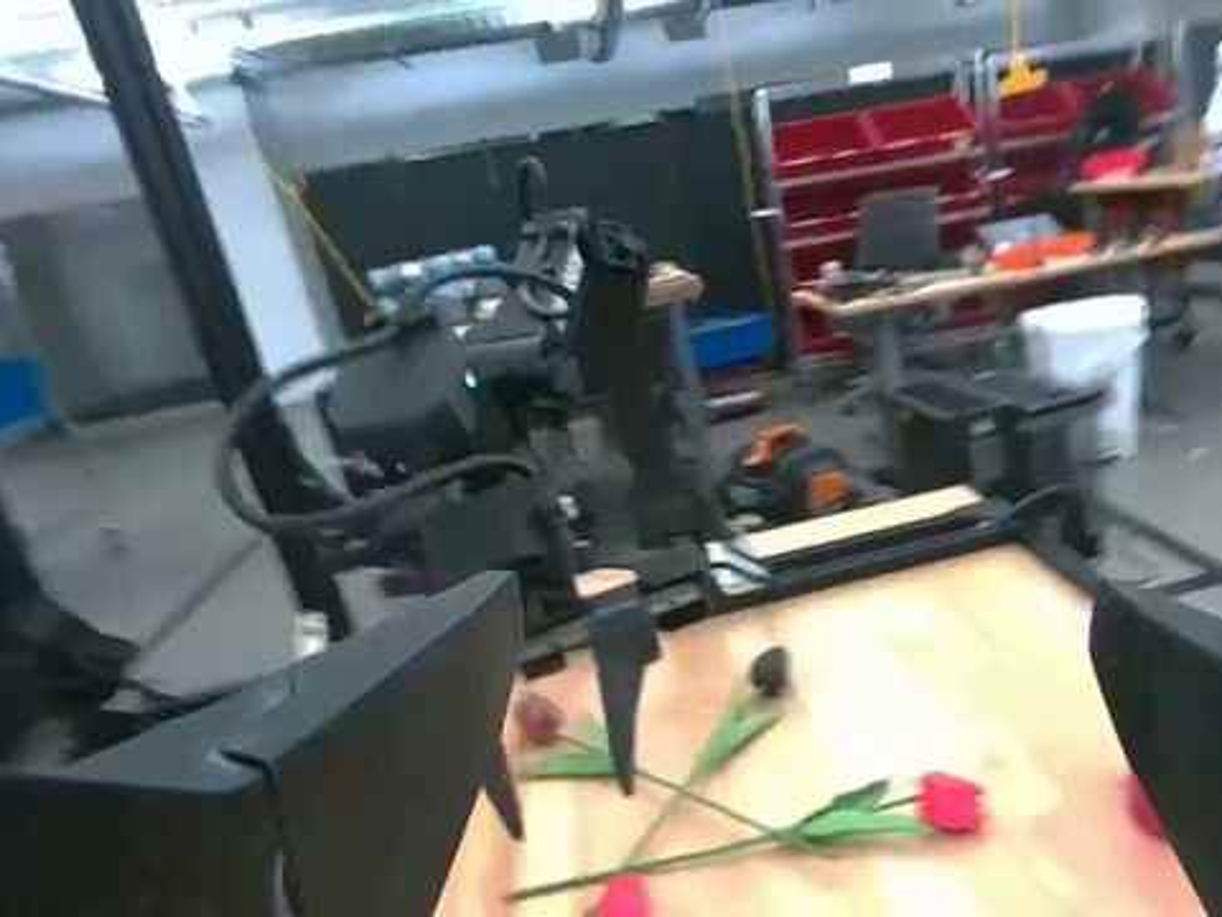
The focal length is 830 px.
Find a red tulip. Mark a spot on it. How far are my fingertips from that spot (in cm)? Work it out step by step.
Where the fingertips would meet: pixel (814, 603), depth ≈ 10.9 cm
Red tulip: pixel (948, 793), depth ≈ 54.8 cm
Forward = object depth - fingertip depth = 54.8 - 10.9 = 43.9 cm
Right of the fingertips ≈ 13.2 cm
Down from the fingertips ≈ 20.3 cm
Straight-line distance = sqrt(forward^2 + right^2 + down^2) = sqrt(43.9^2 + 13.2^2 + 20.3^2) = 50.1 cm
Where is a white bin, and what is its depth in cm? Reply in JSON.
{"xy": [1083, 332], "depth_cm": 294.4}
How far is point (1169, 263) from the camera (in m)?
3.96
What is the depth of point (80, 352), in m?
4.36
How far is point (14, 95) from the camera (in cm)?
401.7
